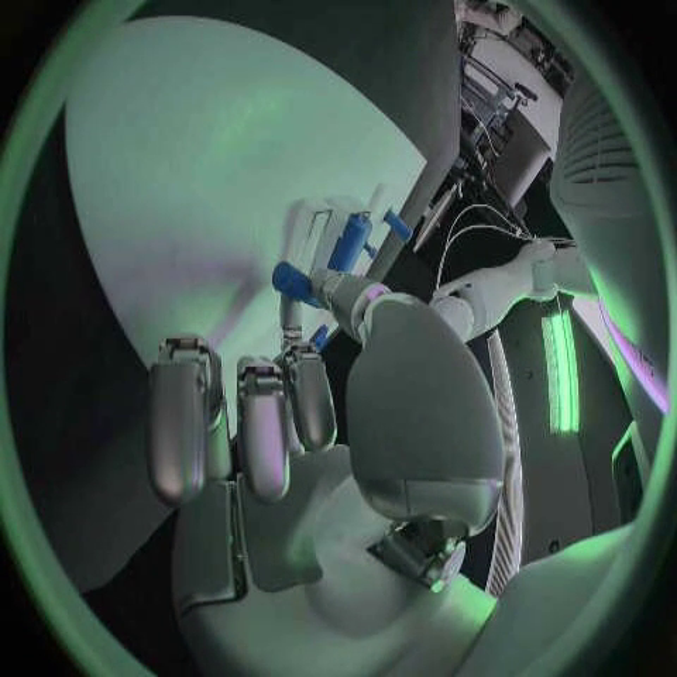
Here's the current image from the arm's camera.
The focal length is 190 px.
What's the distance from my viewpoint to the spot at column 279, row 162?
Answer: 8 centimetres.
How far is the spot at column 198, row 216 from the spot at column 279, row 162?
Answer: The distance is about 5 centimetres.
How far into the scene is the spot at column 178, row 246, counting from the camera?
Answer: I'd say 6 centimetres.
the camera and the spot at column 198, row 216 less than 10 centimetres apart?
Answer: Yes.
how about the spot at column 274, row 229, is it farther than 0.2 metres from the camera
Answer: No.
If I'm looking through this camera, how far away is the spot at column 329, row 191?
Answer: About 13 centimetres from the camera.
